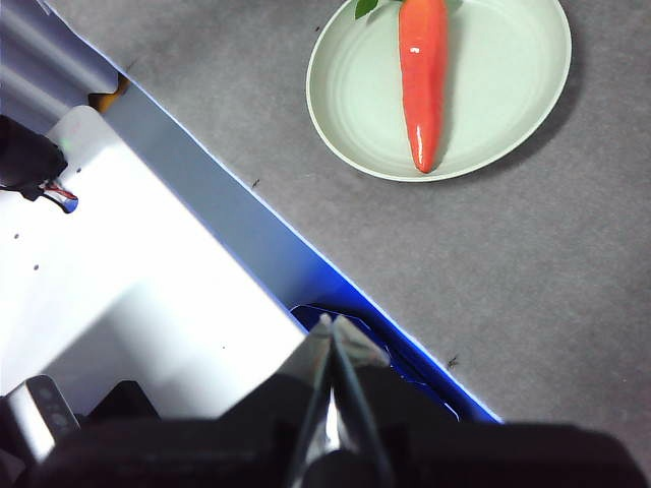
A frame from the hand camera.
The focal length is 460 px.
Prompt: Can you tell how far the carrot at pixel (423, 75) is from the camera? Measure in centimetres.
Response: The estimated depth of the carrot at pixel (423, 75) from the camera is 33.9 centimetres.

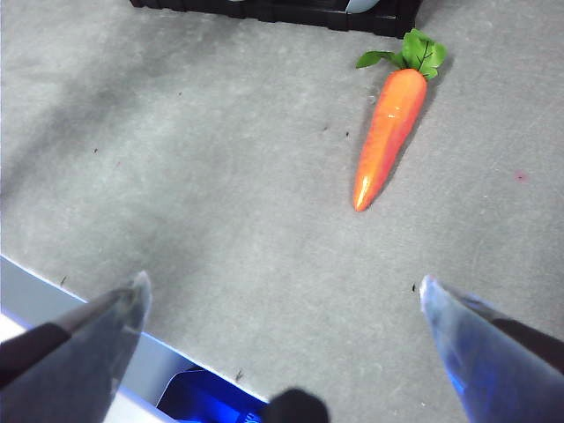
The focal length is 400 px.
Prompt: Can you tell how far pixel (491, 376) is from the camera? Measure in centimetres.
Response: The estimated depth of pixel (491, 376) from the camera is 9.8 centimetres.

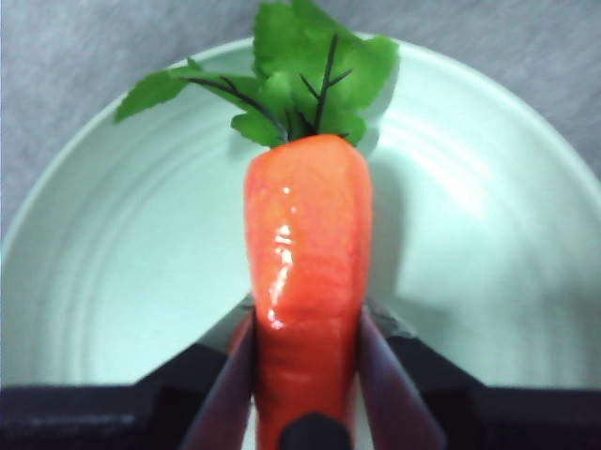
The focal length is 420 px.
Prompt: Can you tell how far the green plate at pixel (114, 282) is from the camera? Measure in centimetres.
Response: The estimated depth of the green plate at pixel (114, 282) from the camera is 16.4 centimetres.

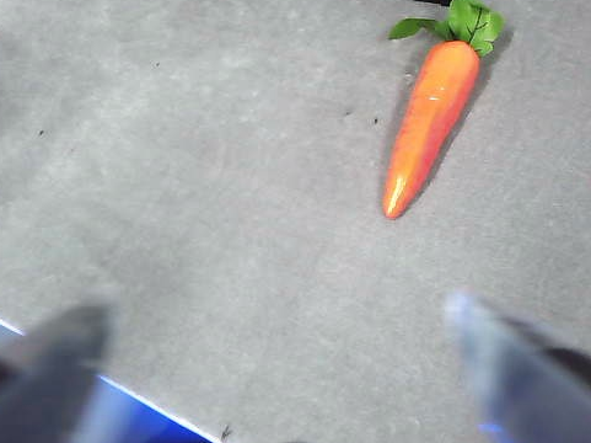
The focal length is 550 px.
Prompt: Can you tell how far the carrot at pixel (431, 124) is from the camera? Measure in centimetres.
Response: The estimated depth of the carrot at pixel (431, 124) from the camera is 38.6 centimetres.

